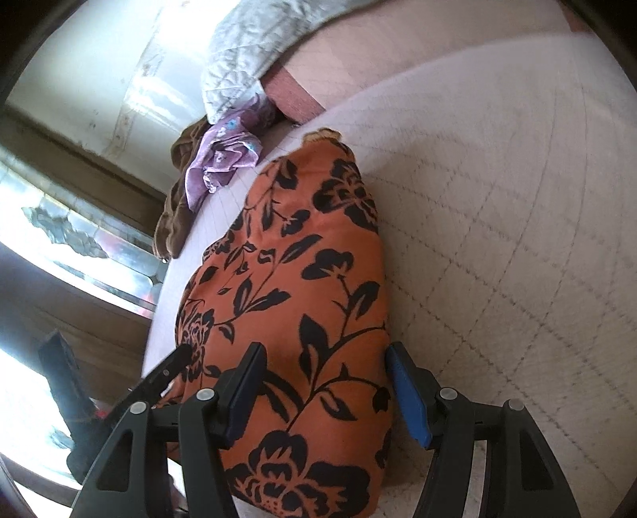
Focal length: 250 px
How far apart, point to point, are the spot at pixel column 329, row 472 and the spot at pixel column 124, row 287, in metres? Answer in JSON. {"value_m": 1.103}
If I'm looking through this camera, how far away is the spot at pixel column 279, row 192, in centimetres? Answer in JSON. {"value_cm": 18.3}
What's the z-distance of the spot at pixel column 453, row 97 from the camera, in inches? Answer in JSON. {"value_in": 7.1}
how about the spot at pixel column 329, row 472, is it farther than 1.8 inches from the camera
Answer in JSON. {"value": true}
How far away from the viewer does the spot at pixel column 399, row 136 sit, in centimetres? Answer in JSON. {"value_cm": 21.0}
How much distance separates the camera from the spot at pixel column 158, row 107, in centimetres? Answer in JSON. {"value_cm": 62.2}
